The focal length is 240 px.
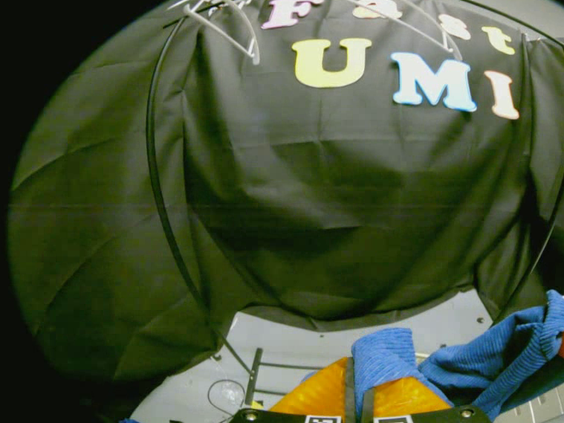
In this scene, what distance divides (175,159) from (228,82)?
1.342 ft

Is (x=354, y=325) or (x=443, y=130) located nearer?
(x=443, y=130)

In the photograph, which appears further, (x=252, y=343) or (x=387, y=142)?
(x=252, y=343)

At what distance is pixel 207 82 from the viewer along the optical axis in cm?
83.1

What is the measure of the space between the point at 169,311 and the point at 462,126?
1.469 metres

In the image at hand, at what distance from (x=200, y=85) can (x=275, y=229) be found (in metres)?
0.787

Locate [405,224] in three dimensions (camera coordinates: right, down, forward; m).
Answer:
(0.476, 0.054, 0.832)

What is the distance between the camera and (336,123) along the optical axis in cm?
78.3

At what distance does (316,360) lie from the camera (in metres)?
0.851

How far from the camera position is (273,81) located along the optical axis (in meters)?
0.808

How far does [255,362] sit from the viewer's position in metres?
0.887

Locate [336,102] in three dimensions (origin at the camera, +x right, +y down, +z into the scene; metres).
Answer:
(0.167, -0.450, 0.766)

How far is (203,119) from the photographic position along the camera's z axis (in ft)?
2.947

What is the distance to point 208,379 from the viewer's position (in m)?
0.855

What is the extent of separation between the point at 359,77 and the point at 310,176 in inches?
18.58

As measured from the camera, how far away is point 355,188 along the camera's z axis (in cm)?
82.0

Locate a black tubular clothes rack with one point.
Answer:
[154, 188]

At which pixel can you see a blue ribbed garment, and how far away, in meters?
(487, 352), 0.097 meters
